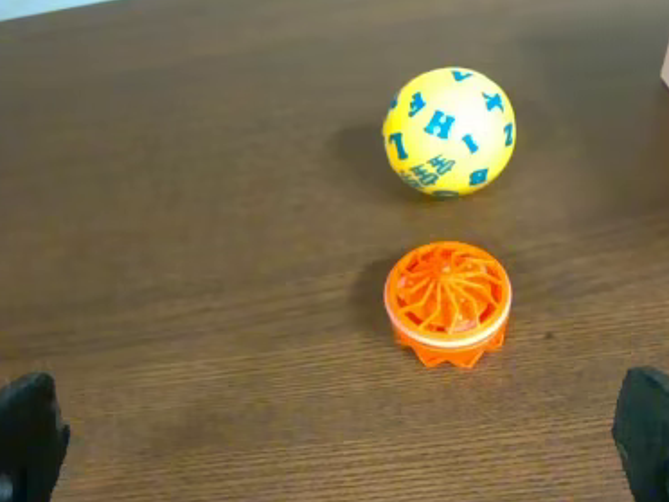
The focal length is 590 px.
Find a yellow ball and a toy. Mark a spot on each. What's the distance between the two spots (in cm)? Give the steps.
Yellow ball: at (448, 123), depth ≈ 26.8 cm
Toy: at (448, 286), depth ≈ 24.2 cm
Offset in the image plane ≈ 7.1 cm
Depth offset = 26.8 - 24.2 = 2.6 cm
Total distance = √(offset in the image plane² + depth offset²) = √(7.1² + 2.6²) = 7.6 cm
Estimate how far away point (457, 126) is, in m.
0.27
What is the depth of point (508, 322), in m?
0.26
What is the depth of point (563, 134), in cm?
33.5
